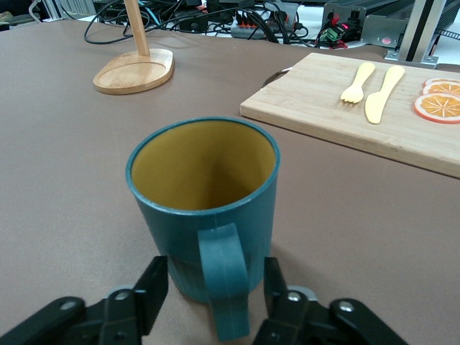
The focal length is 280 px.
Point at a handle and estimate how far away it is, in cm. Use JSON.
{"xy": [221, 251], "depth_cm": 11.8}
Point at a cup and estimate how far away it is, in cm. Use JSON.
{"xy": [202, 175], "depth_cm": 19.8}
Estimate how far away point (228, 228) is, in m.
0.125
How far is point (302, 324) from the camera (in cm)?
9.7
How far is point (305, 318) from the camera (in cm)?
10.3
